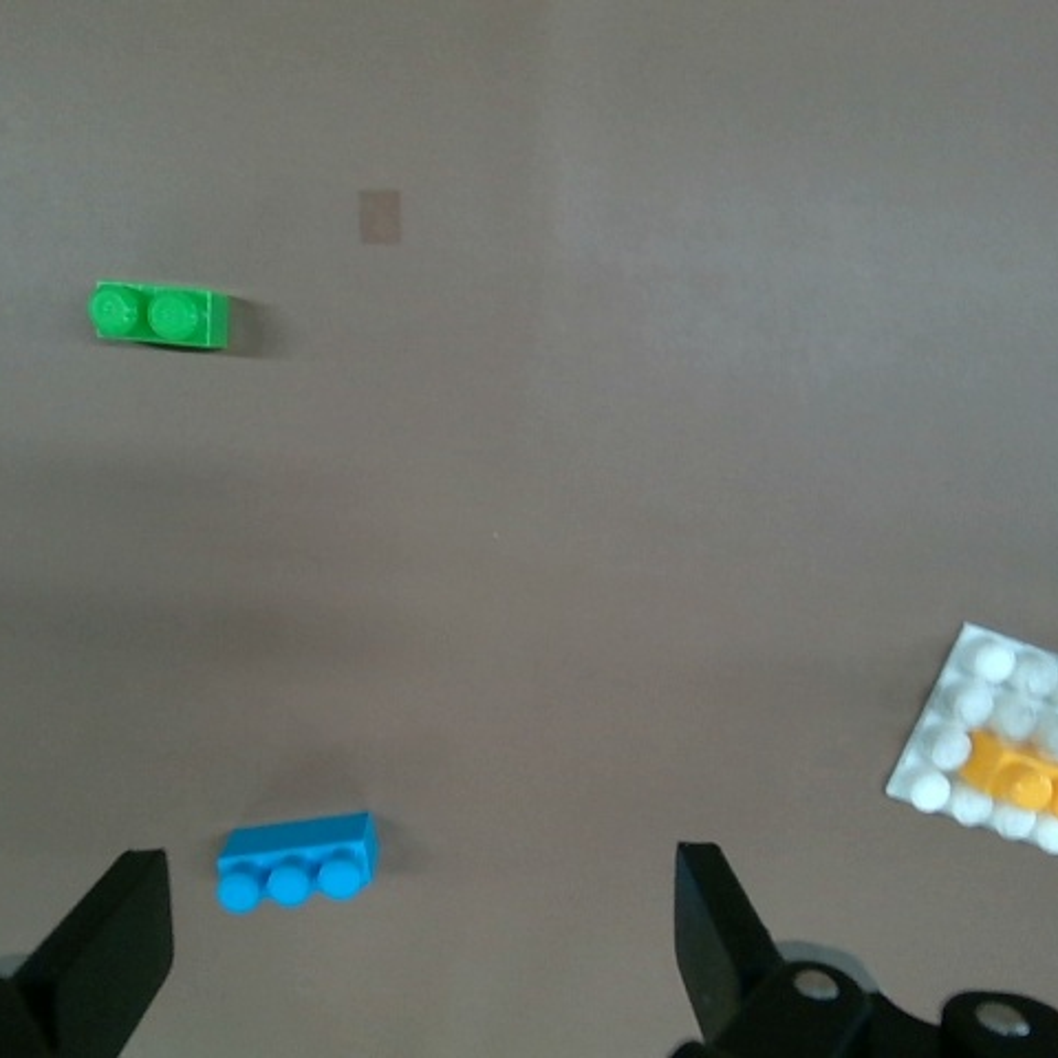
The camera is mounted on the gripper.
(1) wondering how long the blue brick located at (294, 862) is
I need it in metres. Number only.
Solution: 0.101
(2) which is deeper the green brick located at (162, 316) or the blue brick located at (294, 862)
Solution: blue brick
